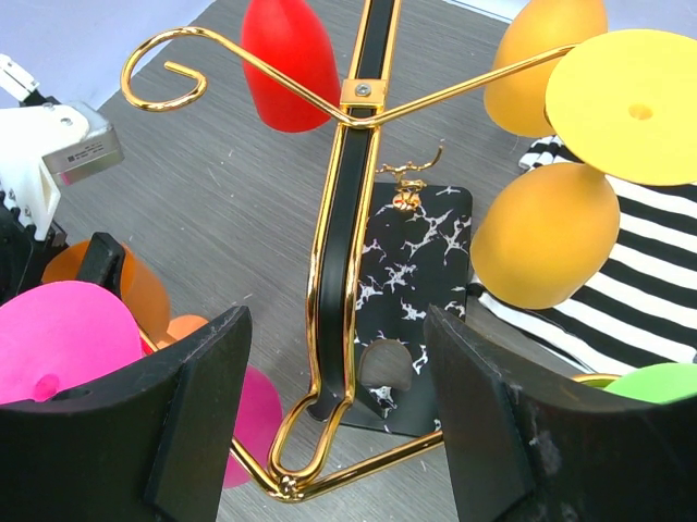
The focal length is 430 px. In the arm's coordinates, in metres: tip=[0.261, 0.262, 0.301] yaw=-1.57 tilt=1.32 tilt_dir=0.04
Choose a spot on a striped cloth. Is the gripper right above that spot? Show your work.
Striped cloth: pixel (630, 320)
Where the gripper would land: (347, 337)
Gap right in the picture ~ 0.231 m
Gap up in the picture ~ 0.078 m
Picture right, in the arm's axes = (cos(yaw), sin(yaw)) = (cos(-1.57), sin(-1.57)) = (0.001, -1.000)
Picture up, in the arm's axes = (-sin(yaw), cos(yaw)) = (1.000, 0.001)
Move = gap right * picture right + gap up * picture up = 0.231 * (0.001, -1.000) + 0.078 * (1.000, 0.001) = (0.078, -0.231) m
Target = tip + move = (0.261, 0.262) + (0.078, -0.231) = (0.339, 0.031) m
Distance to move = sqrt(0.078**2 + (-0.231)**2) = 0.244 m
Lined up (within 0.02 m)? 0.244 >= 0.02, so no
